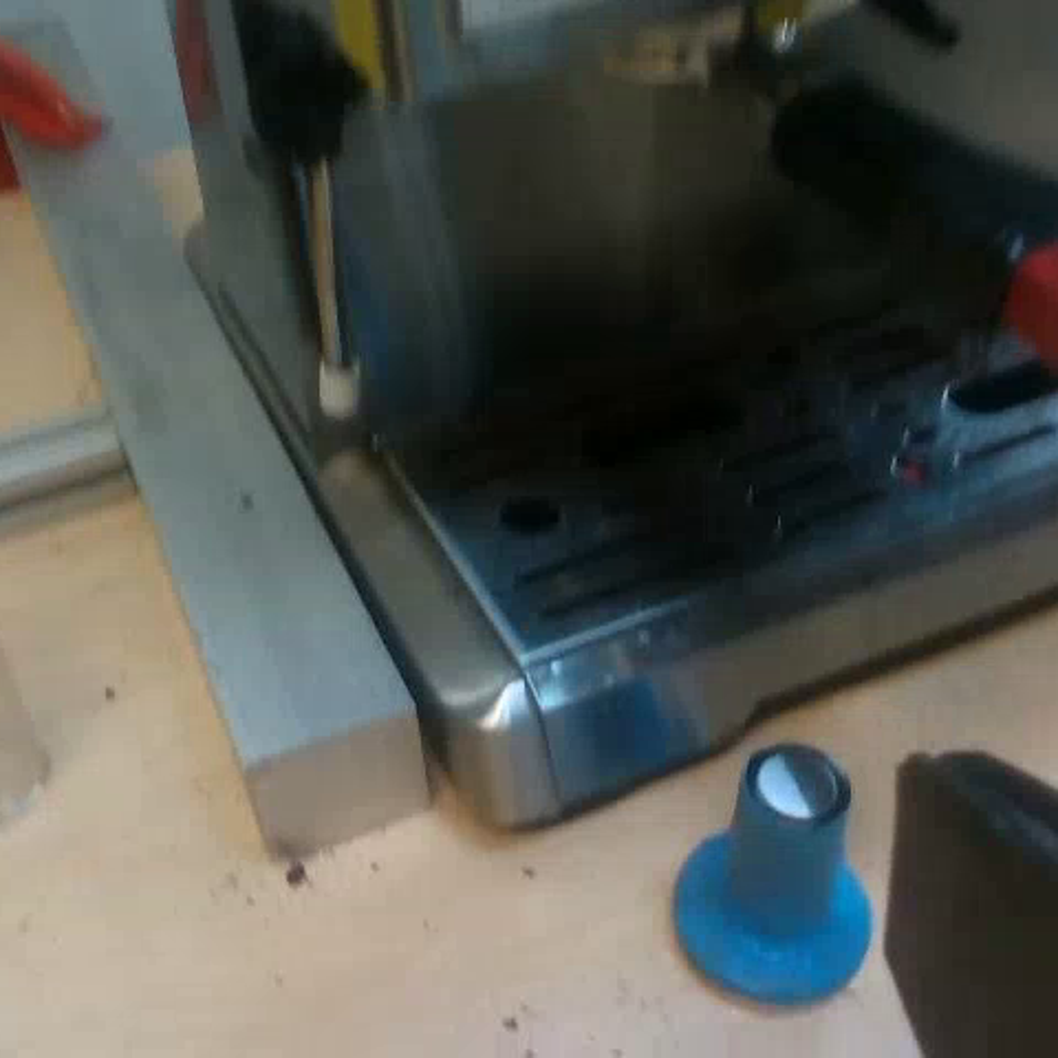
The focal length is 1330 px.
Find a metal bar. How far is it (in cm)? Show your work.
Position in the image: (210, 486)
Edge pixels: (143, 499), (283, 447)
Apparent span = √((283 − 143)² + (499 − 447)²) = 149 px
Physical span ≈ 5.1 cm
Distance from the camera = focal length × physical span ÷ apparent span = 1330 × 5.1 ÷ 149 = 45.5 cm
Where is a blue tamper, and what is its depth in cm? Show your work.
Position in the image: (779, 882)
Edge pixels: (672, 894), (848, 865)
Apparent span = √((848 − 672)² + (894 − 865)²) = 178 px
Physical span ≈ 4.8 cm
Distance from the camera = focal length × physical span ÷ apparent span = 1330 × 4.8 ÷ 178 = 35.9 cm
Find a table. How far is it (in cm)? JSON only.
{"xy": [155, 948], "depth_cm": 38.2}
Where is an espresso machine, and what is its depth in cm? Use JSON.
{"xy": [618, 331], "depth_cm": 46.5}
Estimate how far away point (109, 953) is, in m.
0.38
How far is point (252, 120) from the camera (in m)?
0.37
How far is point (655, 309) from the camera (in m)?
0.47
